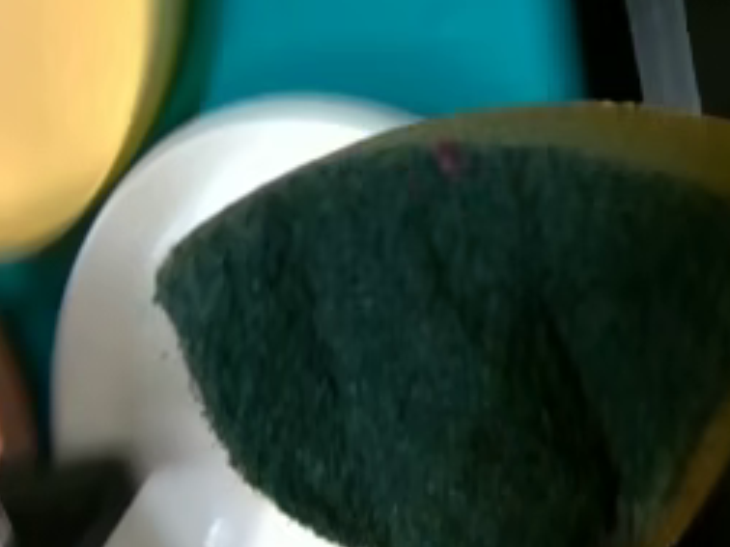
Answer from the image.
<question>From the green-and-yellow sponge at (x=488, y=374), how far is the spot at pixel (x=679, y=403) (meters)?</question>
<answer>0.015 meters.</answer>
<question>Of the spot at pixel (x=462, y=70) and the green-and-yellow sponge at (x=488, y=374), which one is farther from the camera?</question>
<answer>The spot at pixel (x=462, y=70).</answer>
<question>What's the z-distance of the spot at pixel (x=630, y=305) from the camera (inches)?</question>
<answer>2.9 inches.</answer>
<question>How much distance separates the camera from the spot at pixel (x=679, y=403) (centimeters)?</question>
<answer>7.1 centimeters.</answer>
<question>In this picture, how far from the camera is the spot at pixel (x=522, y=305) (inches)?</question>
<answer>2.9 inches.</answer>
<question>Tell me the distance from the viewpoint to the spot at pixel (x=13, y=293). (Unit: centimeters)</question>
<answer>33.1 centimeters.</answer>
